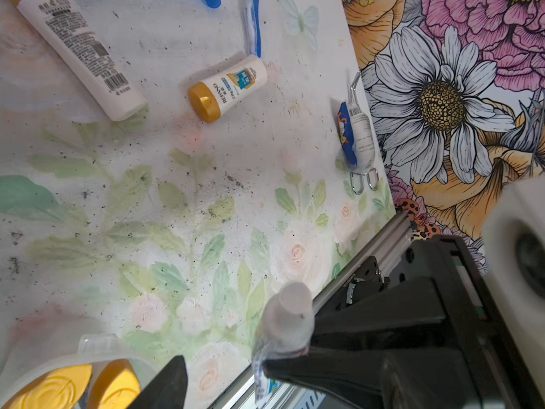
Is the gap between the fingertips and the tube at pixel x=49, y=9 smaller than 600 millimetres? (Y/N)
Y.
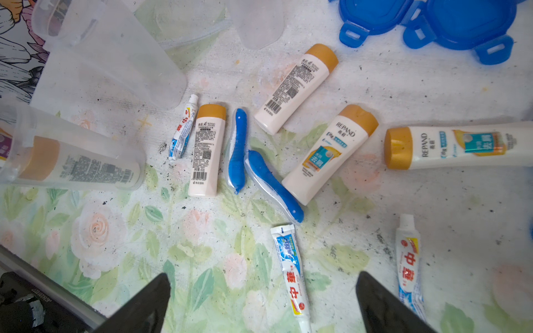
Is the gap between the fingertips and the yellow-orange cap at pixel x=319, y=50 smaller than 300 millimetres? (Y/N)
Y.
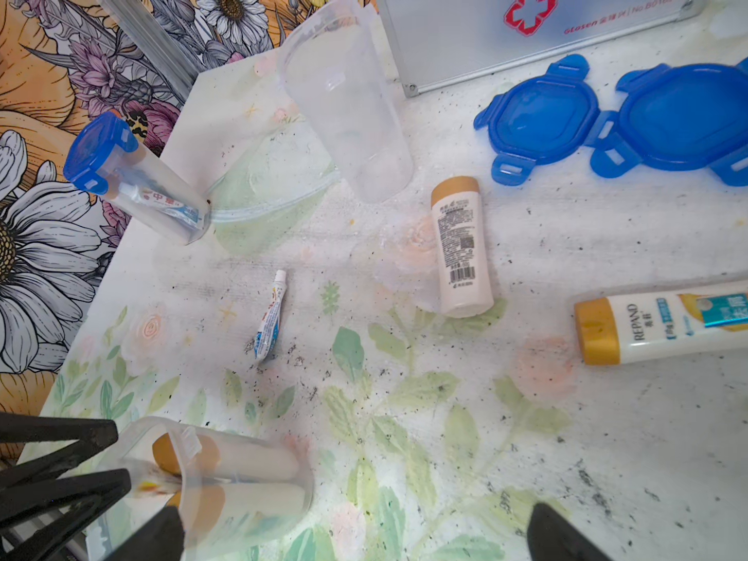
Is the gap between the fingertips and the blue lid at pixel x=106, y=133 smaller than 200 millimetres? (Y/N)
N.
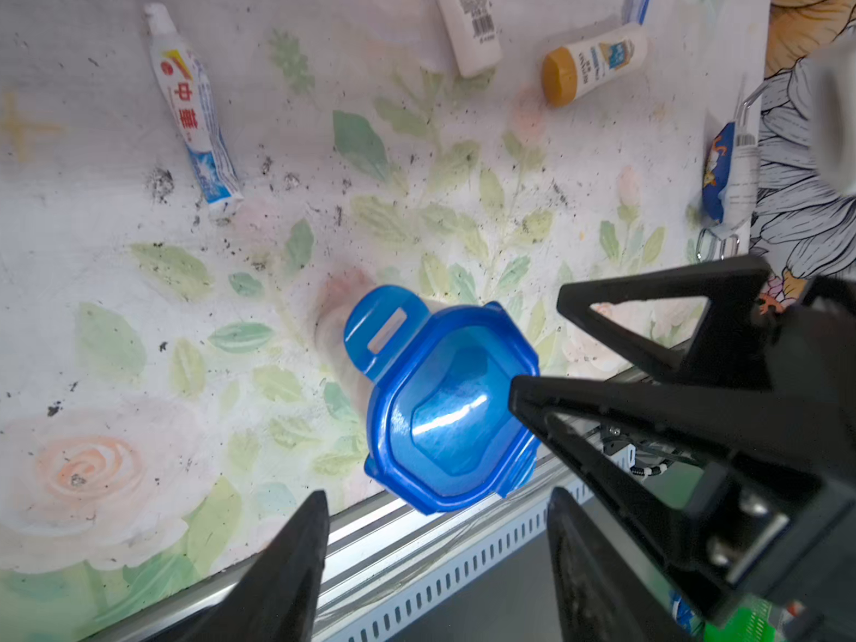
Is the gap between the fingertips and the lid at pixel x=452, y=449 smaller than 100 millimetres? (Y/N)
Y.
